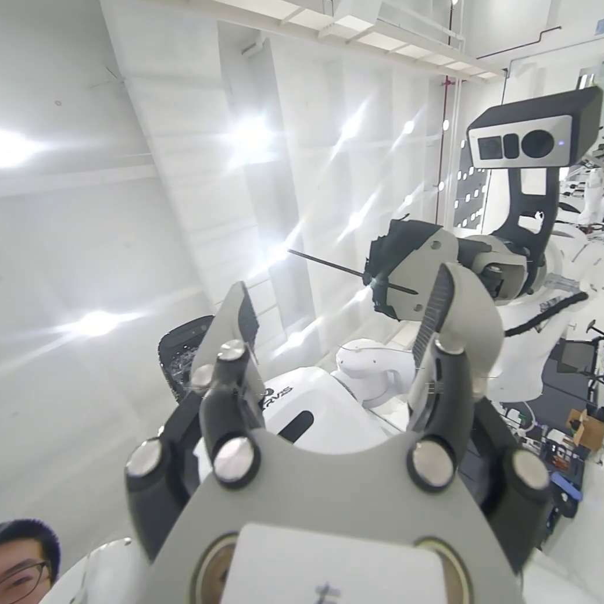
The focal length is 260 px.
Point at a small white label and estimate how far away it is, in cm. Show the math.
Position in the image: (278, 564)
Endpoints: (231, 563), (440, 563)
Span in pixels = 440 - 231 = 209 px
Physical span: about 3.7 cm
Depth = focal length * physical span / span in pixels = 260 * 3.7 / 209 = 4.6 cm
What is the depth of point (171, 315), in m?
2.688
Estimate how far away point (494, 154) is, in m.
0.192
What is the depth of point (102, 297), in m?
2.218
